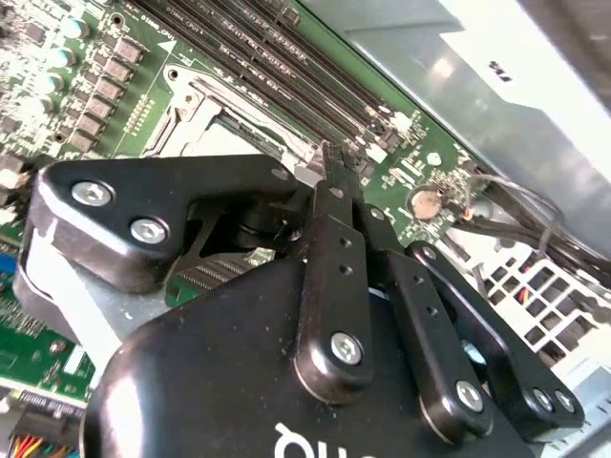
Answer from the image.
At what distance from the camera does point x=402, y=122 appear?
Roughly 0.201 metres.
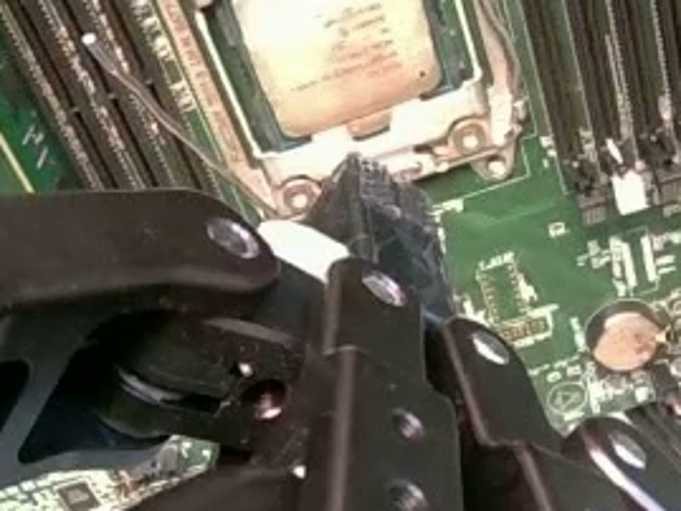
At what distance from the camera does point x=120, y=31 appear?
Roughly 0.253 metres.
